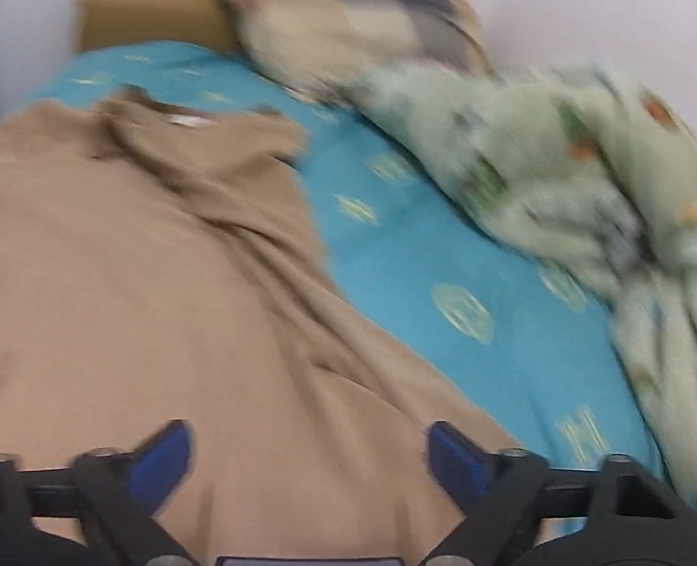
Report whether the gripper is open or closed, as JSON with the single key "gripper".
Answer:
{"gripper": "open"}
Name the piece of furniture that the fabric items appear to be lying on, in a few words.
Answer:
A bed
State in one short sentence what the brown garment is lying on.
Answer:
The brown garment is lying on a blue patterned sheet.
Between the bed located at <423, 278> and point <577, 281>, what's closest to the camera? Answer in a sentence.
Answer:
Between the bed located at <423, 278> and point <577, 281>, the lens is nearest to the bed located at <423, 278>.
